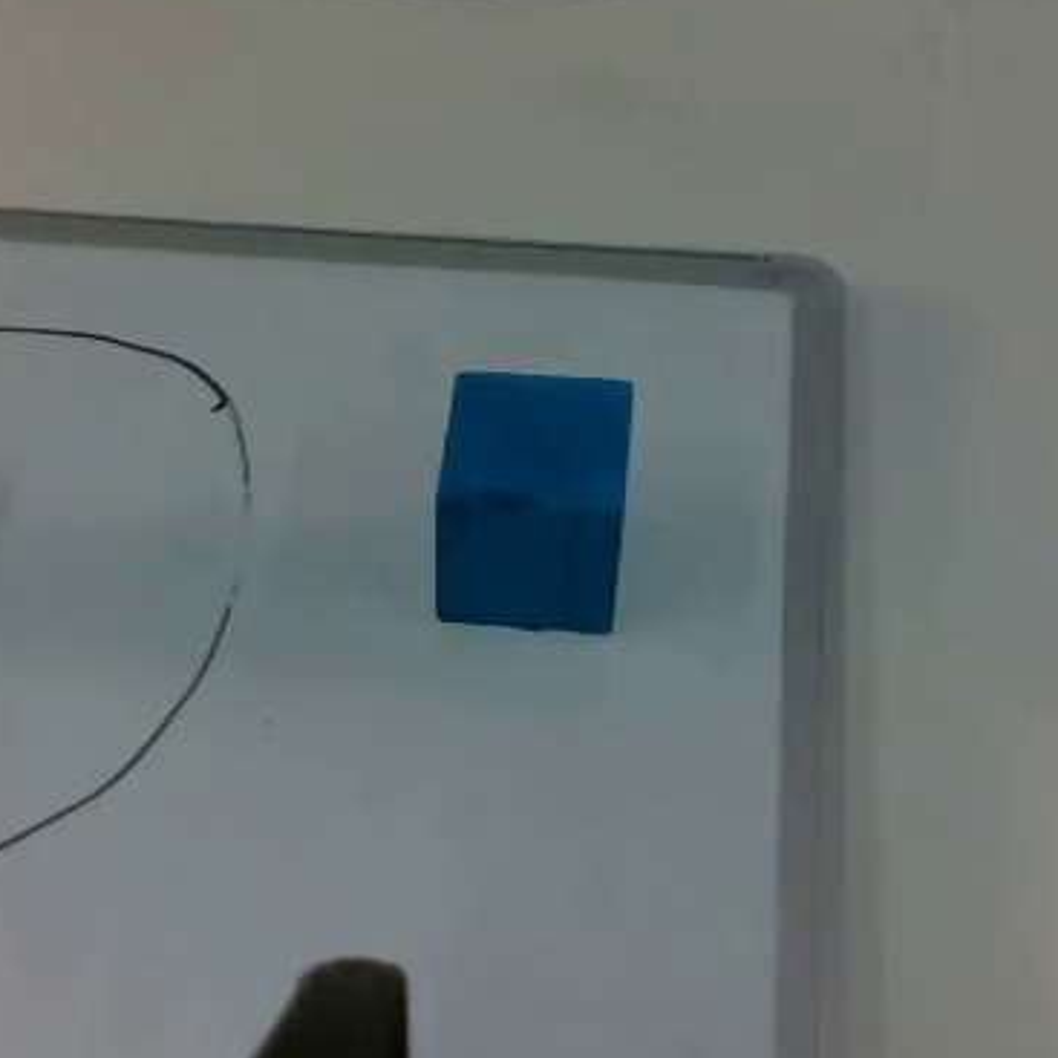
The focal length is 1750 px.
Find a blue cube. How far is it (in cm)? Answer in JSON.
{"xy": [534, 454], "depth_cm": 45.4}
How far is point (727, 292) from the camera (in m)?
0.575
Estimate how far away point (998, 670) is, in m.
0.474
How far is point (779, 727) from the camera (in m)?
0.460
